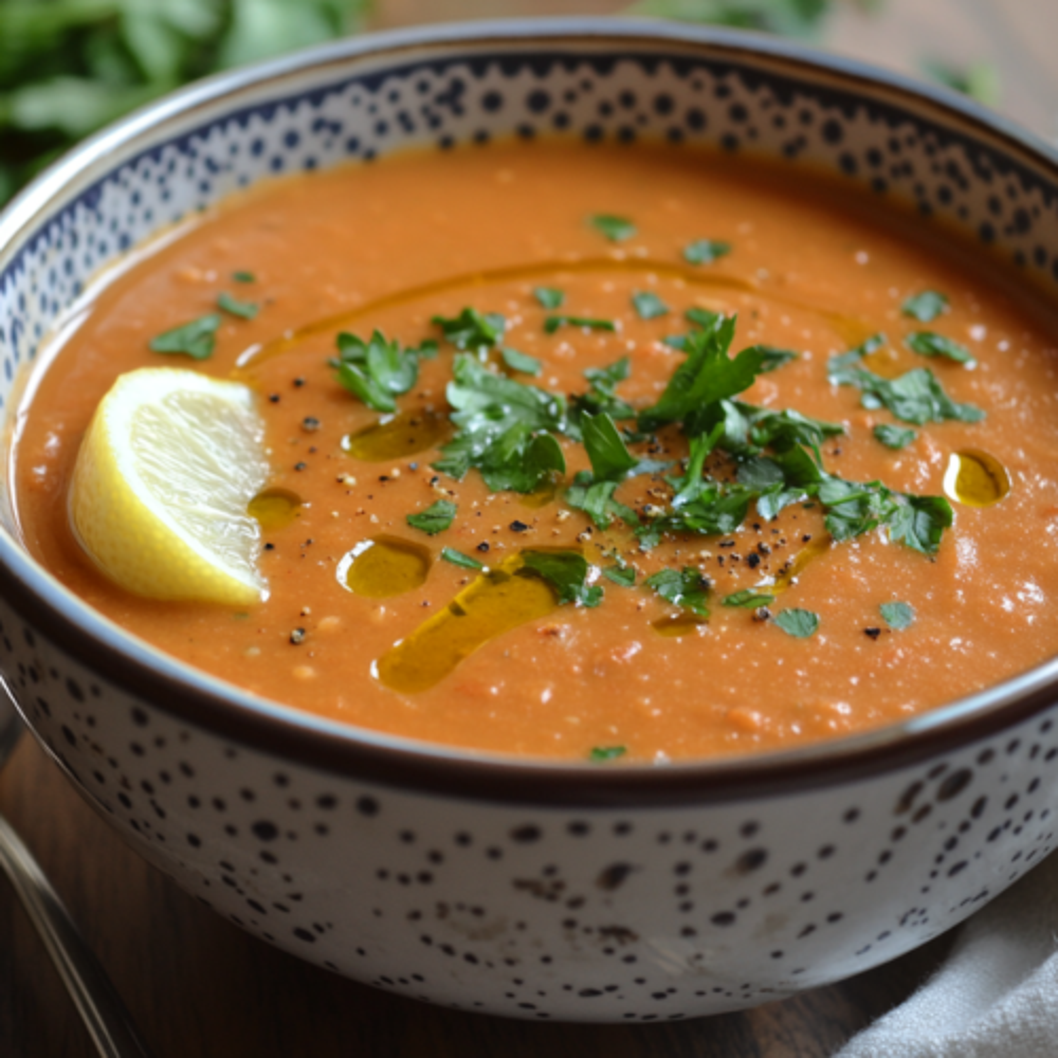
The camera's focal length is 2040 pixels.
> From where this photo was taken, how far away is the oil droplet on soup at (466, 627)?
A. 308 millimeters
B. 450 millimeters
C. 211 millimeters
A. 308 millimeters
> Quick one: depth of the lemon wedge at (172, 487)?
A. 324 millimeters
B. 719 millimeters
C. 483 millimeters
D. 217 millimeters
A. 324 millimeters
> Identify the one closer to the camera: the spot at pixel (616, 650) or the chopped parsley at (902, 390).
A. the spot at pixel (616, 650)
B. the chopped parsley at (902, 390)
A. the spot at pixel (616, 650)
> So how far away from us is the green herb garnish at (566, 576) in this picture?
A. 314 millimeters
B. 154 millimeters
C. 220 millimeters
A. 314 millimeters
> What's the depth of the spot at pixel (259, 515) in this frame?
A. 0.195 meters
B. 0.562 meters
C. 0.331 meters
C. 0.331 meters
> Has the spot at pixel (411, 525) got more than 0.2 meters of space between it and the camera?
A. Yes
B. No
A. Yes
